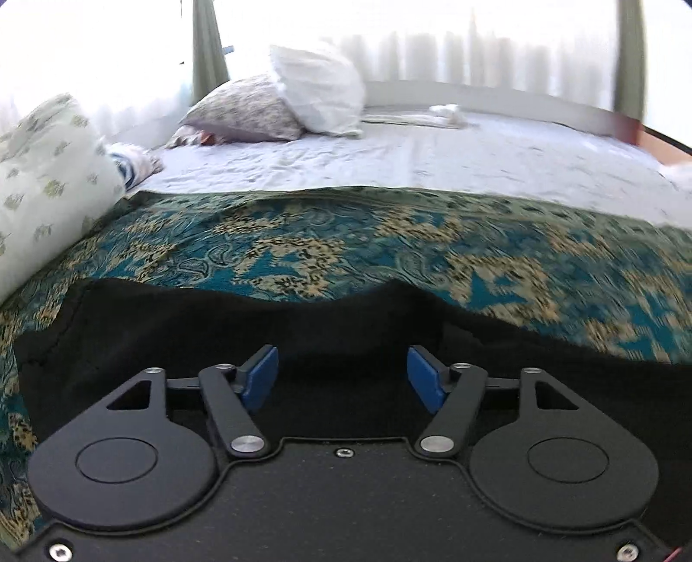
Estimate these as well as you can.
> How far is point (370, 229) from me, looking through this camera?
Looks like 0.410 meters.
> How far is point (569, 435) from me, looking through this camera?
Looks like 0.053 meters.
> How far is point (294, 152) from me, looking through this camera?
Looks like 0.786 meters.
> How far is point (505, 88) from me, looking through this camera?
Looks like 1.225 meters.
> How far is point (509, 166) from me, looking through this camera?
Looks like 0.640 meters.
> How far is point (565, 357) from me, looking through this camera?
Looks like 0.205 meters.
